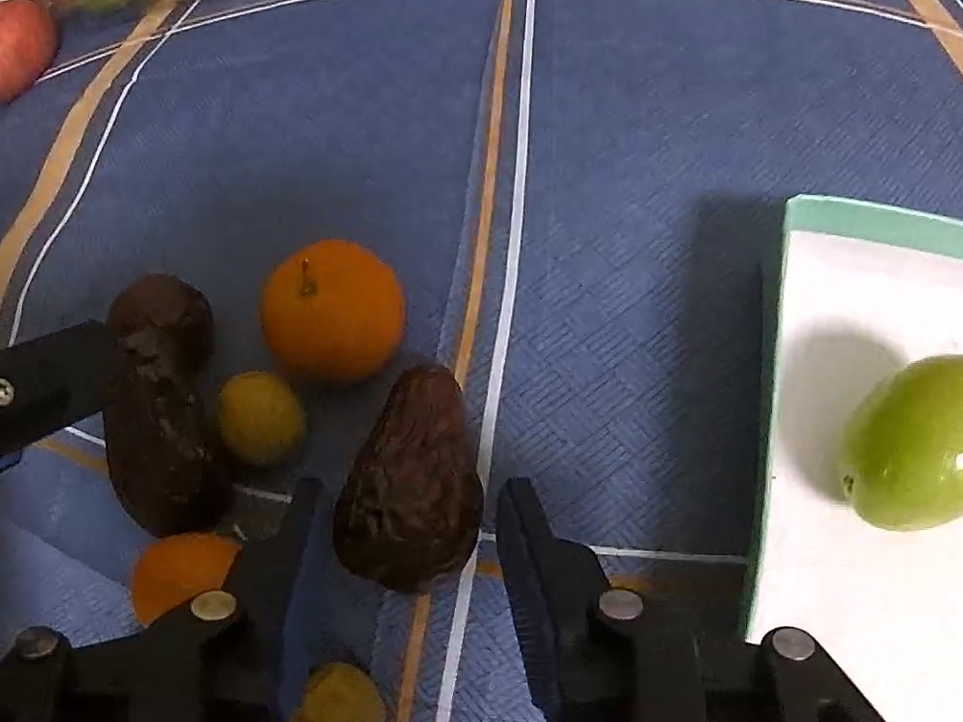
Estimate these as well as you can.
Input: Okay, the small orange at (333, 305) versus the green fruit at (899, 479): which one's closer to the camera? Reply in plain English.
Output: Of the small orange at (333, 305) and the green fruit at (899, 479), the lower depth value goes to the green fruit.
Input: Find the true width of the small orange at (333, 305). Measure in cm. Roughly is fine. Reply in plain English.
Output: The small orange at (333, 305) is approximately 4 cm in width.
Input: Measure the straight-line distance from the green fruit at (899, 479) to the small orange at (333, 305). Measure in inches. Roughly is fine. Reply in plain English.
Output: The green fruit at (899, 479) and the small orange at (333, 305) sit about 5 in from each other.
